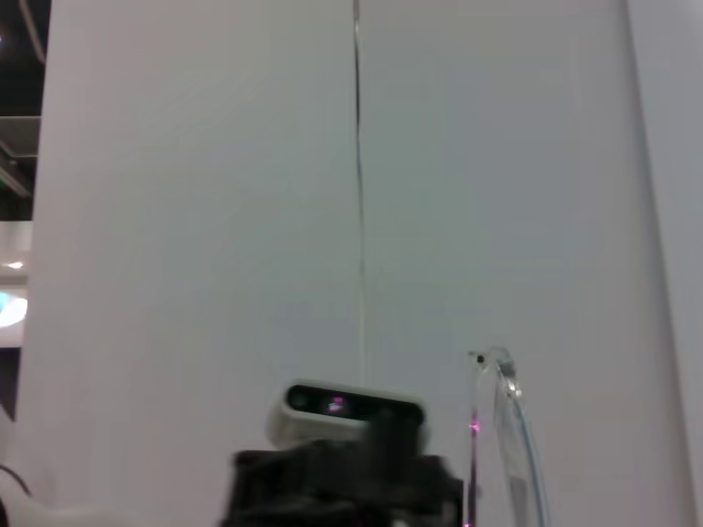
### Work out how far the point at (664,363) is from the camera's viewpoint.
roughly 82.0 cm

### What's the range from the camera to the point at (81,94)?
roughly 84.2 cm

### I need to know: is the point at (51,220) over 40 cm from the camera? (Y/N)
Y

### How far away from the viewer does the point at (370,278) sit?
roughly 82.0 cm

### How far away does the point at (439,286) sit from the point where this was shot?
roughly 82.2 cm

### The point at (664,363) from the point at (370,278), distance?
roughly 37.3 cm

